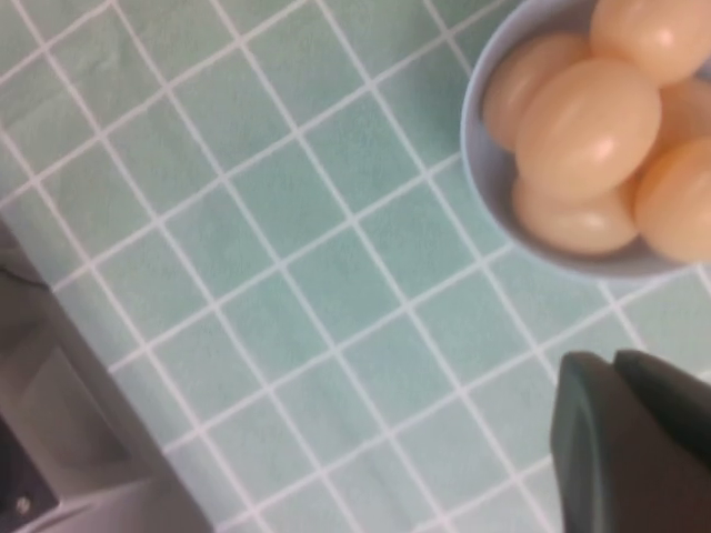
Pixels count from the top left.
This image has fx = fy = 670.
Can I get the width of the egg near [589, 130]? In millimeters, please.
42 mm

